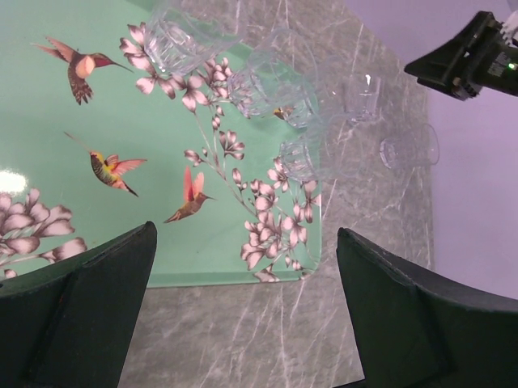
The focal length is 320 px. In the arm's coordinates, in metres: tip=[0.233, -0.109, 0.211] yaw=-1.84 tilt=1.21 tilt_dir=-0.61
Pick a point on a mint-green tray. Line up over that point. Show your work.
Mint-green tray: pixel (58, 210)
Spot straight below the gripper: (111, 245)
Gap right in the picture ≈ -0.047 m
Gap up in the picture ≈ 0.028 m
Picture right, in the arm's axes = (cos(yaw), sin(yaw)) = (cos(-1.84), sin(-1.84)) = (-0.266, -0.964)
Picture up, in the arm's axes = (-sin(yaw), cos(yaw)) = (0.964, -0.266)
Move = gap right × picture right + gap up × picture up = -0.047 × (-0.266, -0.964) + 0.028 × (0.964, -0.266) = (0.039, 0.038) m
New position = tip + move = (0.233, -0.109) + (0.039, 0.038) = (0.272, -0.071) m
Length of the move = √(0.039² + 0.038²) = 0.054 m
Lined up before the move (within 0.02 m)? 0.054 ≥ 0.02, so no
